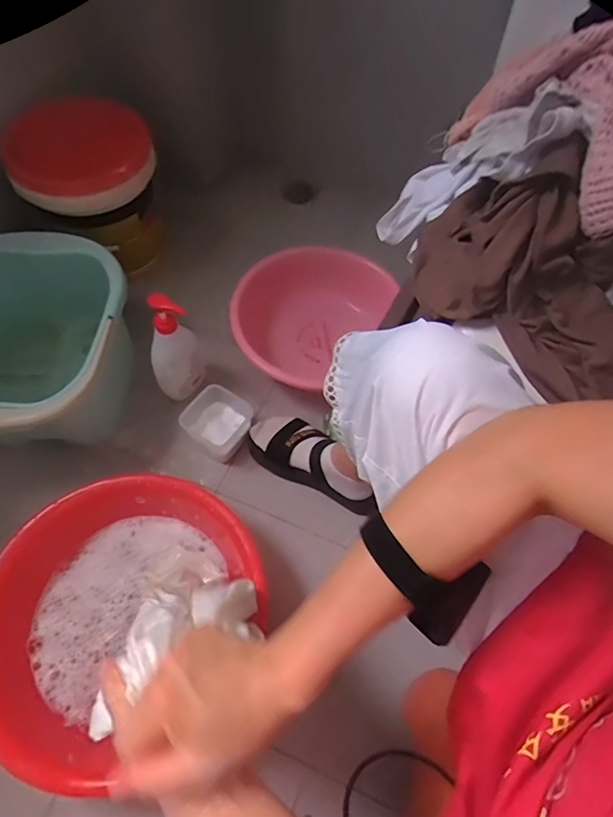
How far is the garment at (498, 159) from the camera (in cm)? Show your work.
Edges: (376, 234), (588, 106)
Actual size ≈ 28.2 cm
Size in the image = √((588 − 376)² + (234 − 106)²) = 248 px
Focal length ≈ 470 px
Distance from the camera = focal length × actual size ÷ size in the image = 470 × 28.2 ÷ 248 = 53.4 cm
